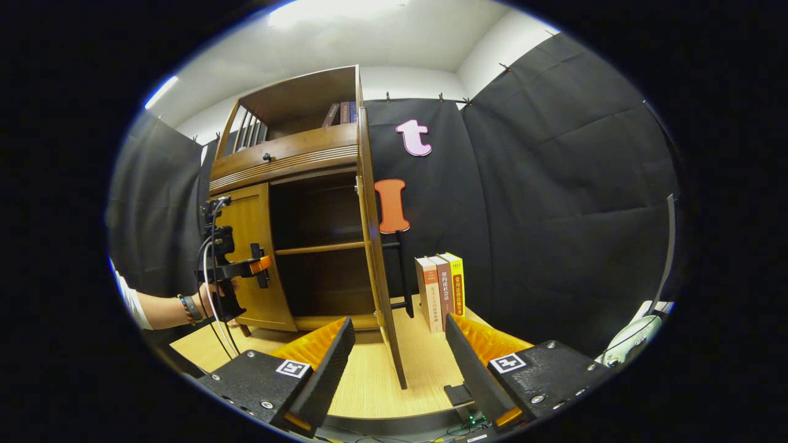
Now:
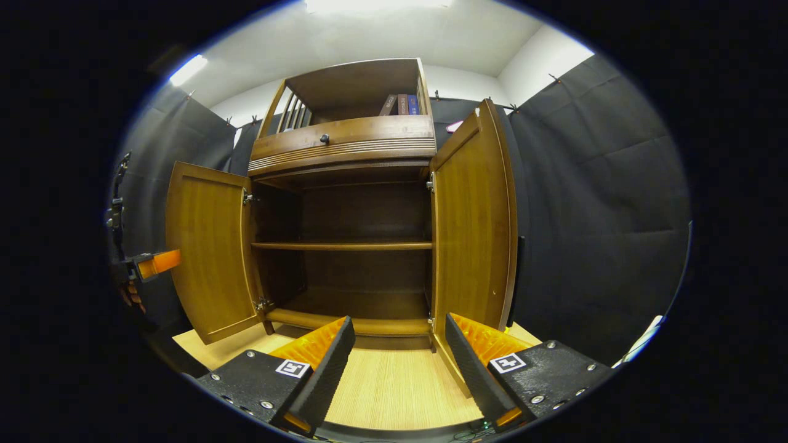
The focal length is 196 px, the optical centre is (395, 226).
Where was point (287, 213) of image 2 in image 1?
hidden
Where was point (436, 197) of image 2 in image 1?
[361, 200]
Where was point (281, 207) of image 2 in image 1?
hidden
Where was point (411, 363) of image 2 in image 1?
[366, 355]
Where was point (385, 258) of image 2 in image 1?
[340, 259]
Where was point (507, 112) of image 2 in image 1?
[460, 106]
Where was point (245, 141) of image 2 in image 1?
[210, 159]
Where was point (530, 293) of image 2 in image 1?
[496, 283]
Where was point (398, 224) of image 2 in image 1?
[348, 226]
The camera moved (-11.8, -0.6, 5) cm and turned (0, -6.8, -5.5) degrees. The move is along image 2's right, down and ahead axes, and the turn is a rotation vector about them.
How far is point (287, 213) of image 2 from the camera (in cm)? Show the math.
Match in image 1: hidden, so can't triangulate
Estimated depth ≈ 72.2 cm
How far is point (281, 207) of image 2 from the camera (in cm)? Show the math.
Match in image 1: hidden, so can't triangulate
Estimated depth ≈ 68.5 cm
